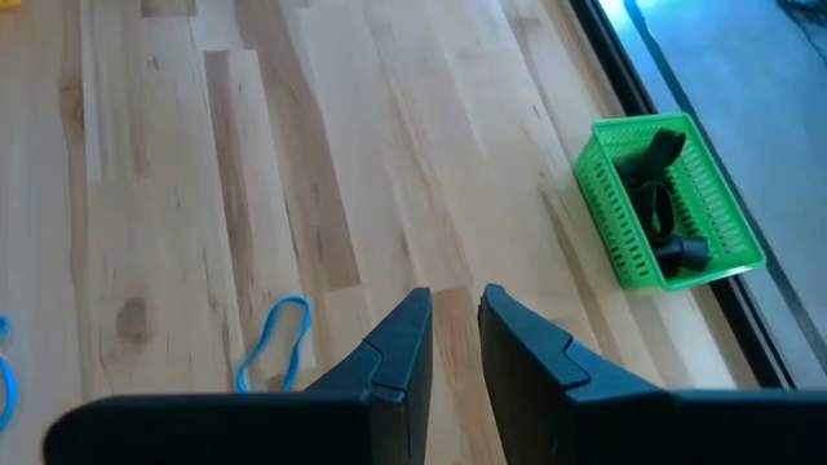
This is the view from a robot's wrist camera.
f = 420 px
[INFO] the green basket at (711, 218) offset from gripper (L/R): 25.1 cm to the right.
[INFO] the green basket at (711, 218) distance from viewpoint: 37.8 cm.
